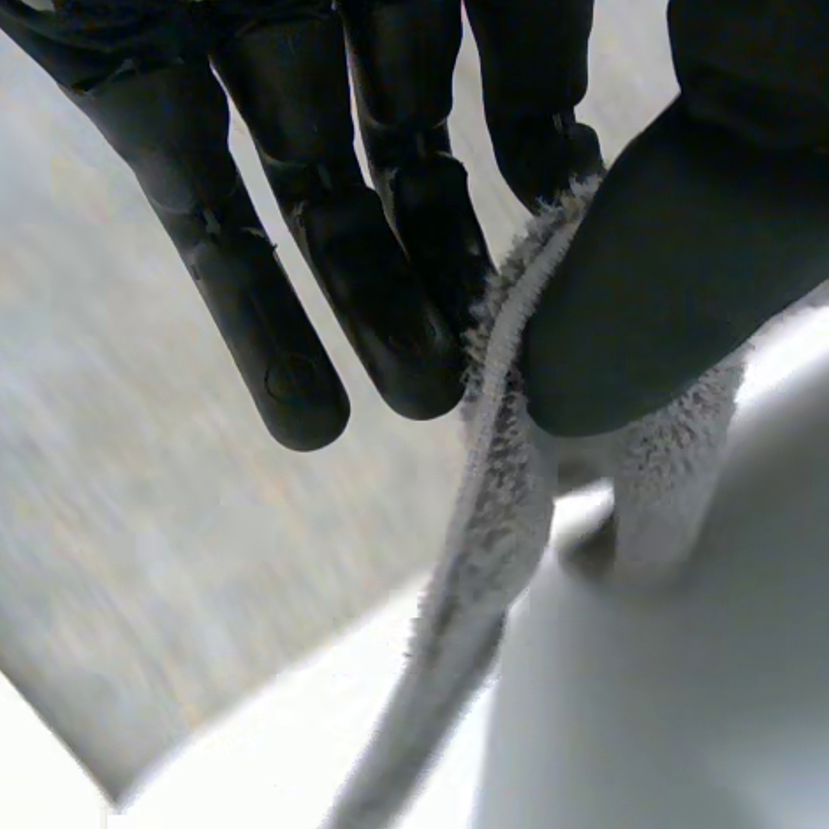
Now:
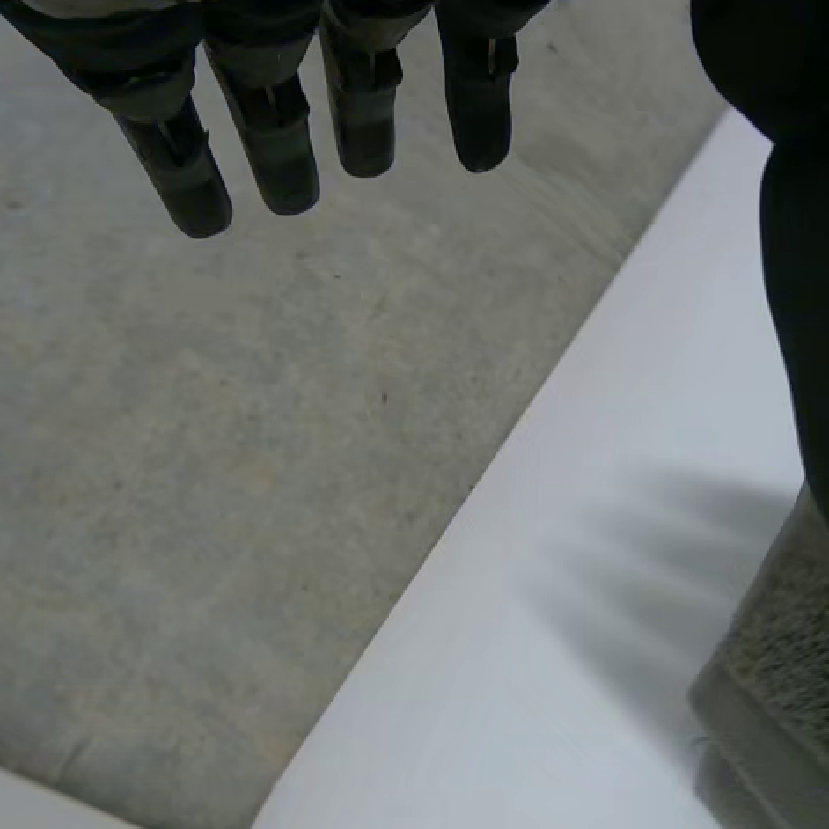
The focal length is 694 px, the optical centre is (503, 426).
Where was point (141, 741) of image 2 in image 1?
[92, 668]
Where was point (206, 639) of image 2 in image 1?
[179, 605]
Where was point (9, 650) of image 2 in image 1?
[27, 551]
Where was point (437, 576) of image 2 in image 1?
[384, 630]
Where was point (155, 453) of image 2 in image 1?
[206, 441]
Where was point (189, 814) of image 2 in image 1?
[102, 745]
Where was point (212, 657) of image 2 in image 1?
[177, 621]
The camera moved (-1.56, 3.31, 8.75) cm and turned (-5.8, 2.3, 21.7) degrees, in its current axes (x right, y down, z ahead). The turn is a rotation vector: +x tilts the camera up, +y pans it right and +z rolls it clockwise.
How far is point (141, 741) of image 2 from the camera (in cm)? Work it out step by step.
Match in image 1: (92, 668)
Lens distortion: small
Without the rotation = (92, 668) rotated by (5.8, -2.3, -21.7) degrees = (176, 733)
Parallax in x = 176 - 141 = 35 px
Pixels from centre = 176 - 503 = -327 px
Depth = (focal length * move right - pixels from centre * move ahead) / parallax = (694 * (-1.56) - (-327) * 8.75) / 35 = (-1082.64 - (-2861.25)) / 35 = 1778.61 / 35 = 50.8 cm
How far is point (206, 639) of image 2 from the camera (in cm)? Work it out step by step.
Match in image 1: (179, 605)
Lens distortion: small
Without the rotation = (179, 605) rotated by (5.8, -2.3, -21.7) degrees = (231, 646)
Parallax in x = 231 - 206 = 25 px
Pixels from centre = 231 - 503 = -272 px
Depth = (focal length * move right - pixels from centre * move ahead) / parallax = (694 * (-1.56) - (-272) * 8.75) / 25 = (-1082.64 - (-2380)) / 25 = 1297.36 / 25 = 51.9 cm
